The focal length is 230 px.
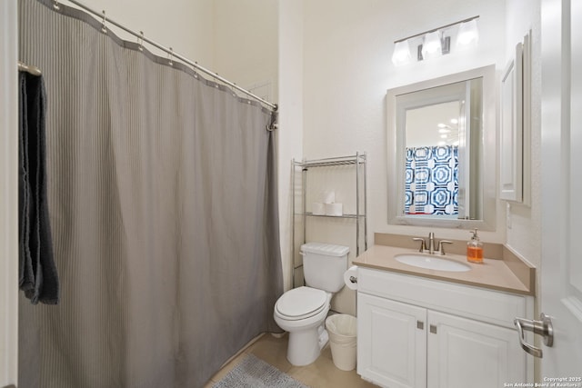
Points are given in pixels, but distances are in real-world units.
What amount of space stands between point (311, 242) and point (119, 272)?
148 centimetres

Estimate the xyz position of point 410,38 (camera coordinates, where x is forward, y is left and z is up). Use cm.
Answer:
(165, -86, 112)

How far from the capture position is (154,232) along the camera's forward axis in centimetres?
116

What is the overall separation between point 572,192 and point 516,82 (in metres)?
0.97

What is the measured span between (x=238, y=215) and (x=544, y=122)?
1525 millimetres

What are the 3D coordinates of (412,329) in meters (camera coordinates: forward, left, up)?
(1.19, -0.63, -0.71)

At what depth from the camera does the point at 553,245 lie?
1.65 ft

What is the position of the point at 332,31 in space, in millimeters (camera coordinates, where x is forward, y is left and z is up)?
(2043, -369, 1453)

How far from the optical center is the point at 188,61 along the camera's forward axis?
50.6 inches

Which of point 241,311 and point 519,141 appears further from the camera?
point 241,311

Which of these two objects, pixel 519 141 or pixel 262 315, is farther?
pixel 262 315

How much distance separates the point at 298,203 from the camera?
7.17 ft

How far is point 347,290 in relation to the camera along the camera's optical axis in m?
1.95

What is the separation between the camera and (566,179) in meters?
0.45

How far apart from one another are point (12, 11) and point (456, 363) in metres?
1.80

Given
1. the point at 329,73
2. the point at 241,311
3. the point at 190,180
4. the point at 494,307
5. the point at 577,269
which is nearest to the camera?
the point at 577,269

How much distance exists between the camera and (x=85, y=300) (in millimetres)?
934

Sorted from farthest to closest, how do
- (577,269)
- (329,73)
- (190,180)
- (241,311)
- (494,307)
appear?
1. (329,73)
2. (241,311)
3. (190,180)
4. (494,307)
5. (577,269)

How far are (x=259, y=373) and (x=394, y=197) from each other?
5.05ft

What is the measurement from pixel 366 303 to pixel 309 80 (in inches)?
75.9

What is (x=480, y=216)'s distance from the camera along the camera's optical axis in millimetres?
1468

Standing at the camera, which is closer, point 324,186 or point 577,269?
point 577,269

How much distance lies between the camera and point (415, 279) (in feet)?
3.94
